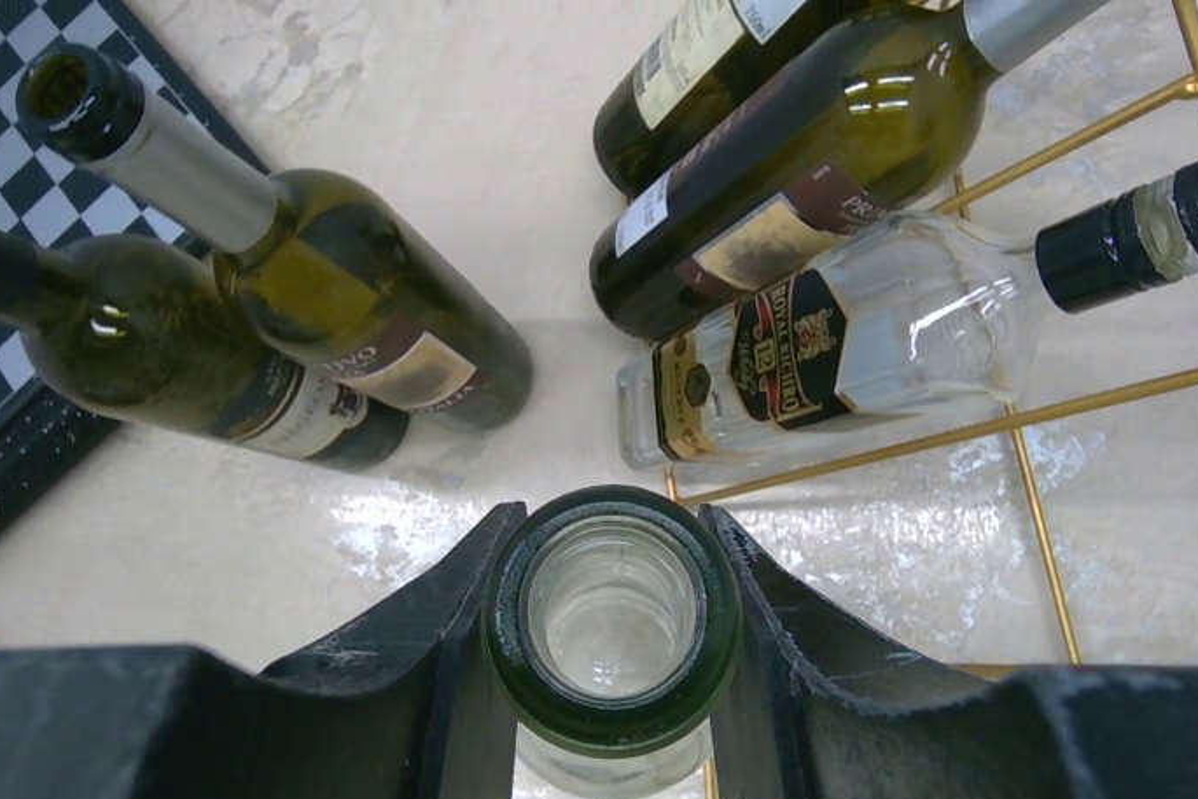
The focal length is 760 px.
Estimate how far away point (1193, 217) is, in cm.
19.5
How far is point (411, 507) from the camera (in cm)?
46.4
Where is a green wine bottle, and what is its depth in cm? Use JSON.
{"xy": [140, 348], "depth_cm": 28.5}
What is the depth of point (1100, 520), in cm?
39.0
